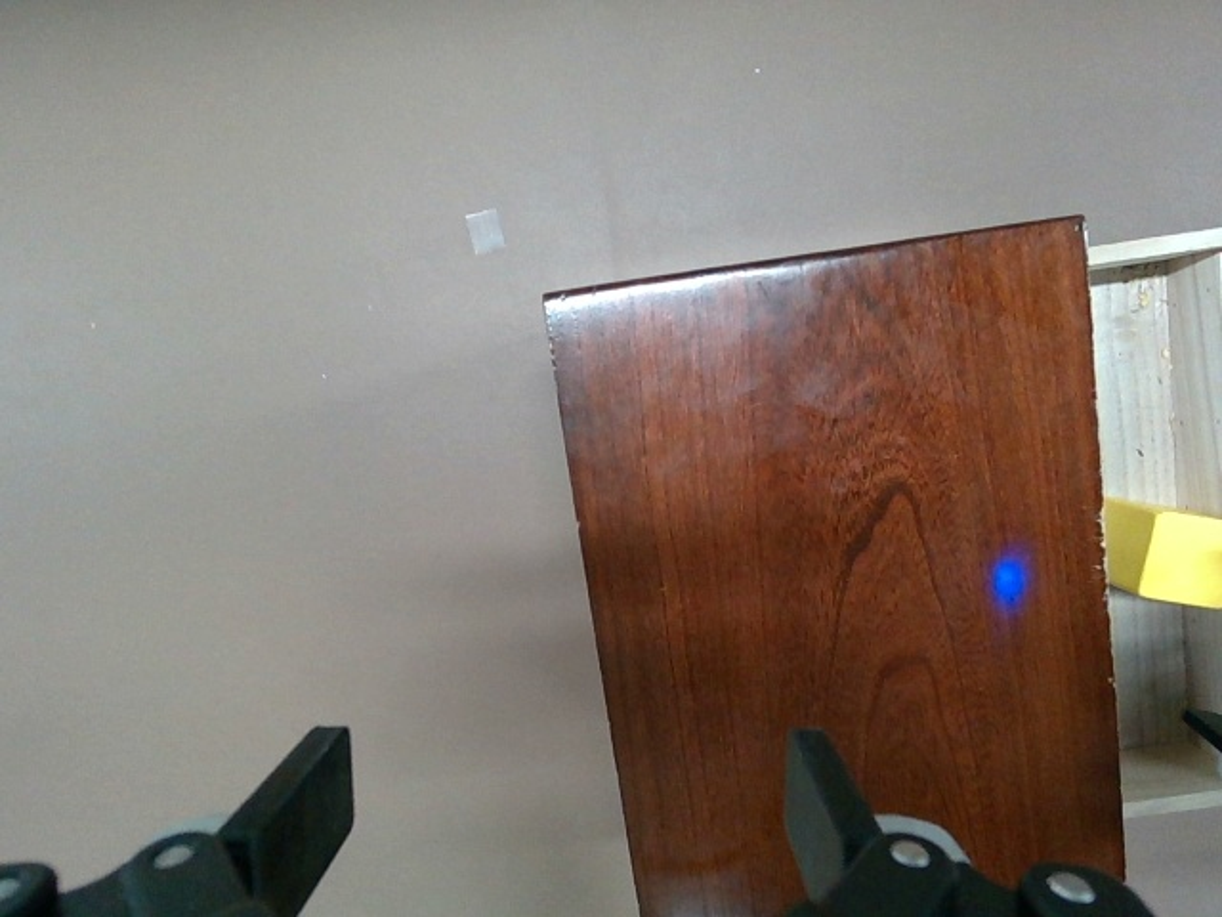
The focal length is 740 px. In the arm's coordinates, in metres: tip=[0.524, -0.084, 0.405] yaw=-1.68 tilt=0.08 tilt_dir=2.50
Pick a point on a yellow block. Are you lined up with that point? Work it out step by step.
Yellow block: at (1165, 553)
Spot straight below the gripper: (612, 530)
Offset right in the picture ≈ 0.298 m
Offset up in the picture ≈ -0.028 m
Picture right, in the arm's axes = (cos(yaw), sin(yaw)) = (cos(-1.68), sin(-1.68)) = (-0.109, -0.994)
Picture up, in the arm's axes = (-sin(yaw), cos(yaw)) = (0.994, -0.109)
Move = offset right * picture right + offset up * picture up = 0.298 * (-0.109, -0.994) + (-0.028) * (0.994, -0.109) = (-0.060, -0.293) m
New position = tip + move = (0.524, -0.084) + (-0.060, -0.293) = (0.464, -0.377) m
Length of the move = sqrt((-0.060)^2 + (-0.293)^2) = 0.299 m
Lined up (within 0.02 m)? 0.299 >= 0.02, so no
